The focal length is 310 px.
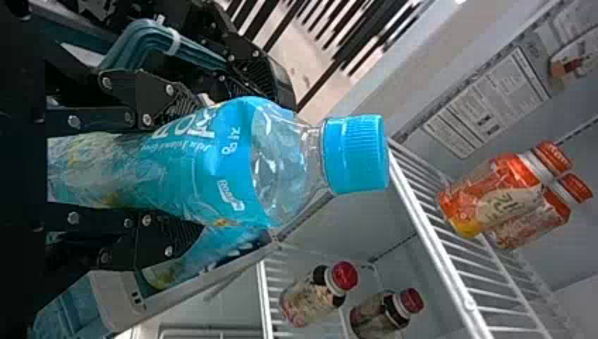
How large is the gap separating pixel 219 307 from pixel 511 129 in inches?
28.66

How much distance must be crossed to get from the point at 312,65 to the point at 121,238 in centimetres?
251.9

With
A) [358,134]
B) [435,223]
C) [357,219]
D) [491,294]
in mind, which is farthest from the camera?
[357,219]

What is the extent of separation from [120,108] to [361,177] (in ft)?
0.32

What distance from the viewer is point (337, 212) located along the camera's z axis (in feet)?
1.79

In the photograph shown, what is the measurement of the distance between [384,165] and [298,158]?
3.3cm

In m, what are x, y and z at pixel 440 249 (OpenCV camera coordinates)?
(0.131, 0.078, 0.292)

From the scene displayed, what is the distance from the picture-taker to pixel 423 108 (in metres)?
0.40

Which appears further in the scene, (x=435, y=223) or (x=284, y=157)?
(x=435, y=223)

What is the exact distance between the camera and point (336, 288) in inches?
16.87

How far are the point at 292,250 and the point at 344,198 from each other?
156 millimetres

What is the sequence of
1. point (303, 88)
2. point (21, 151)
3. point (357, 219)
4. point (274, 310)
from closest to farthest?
point (21, 151), point (274, 310), point (357, 219), point (303, 88)

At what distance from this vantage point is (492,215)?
329 mm

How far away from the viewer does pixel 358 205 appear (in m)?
0.54

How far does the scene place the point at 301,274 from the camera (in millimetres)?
563

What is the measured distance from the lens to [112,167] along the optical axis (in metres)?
0.14

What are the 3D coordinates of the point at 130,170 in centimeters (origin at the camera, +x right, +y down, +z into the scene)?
(-7.6, 0.1, 13.4)

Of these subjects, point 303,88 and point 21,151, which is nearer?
point 21,151

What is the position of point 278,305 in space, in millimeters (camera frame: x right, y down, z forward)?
(-40, 216, 478)

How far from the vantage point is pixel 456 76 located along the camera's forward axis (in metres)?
0.37

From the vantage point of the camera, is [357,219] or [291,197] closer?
[291,197]

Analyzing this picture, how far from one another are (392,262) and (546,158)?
0.46 m

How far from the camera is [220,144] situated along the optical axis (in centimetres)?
11.2
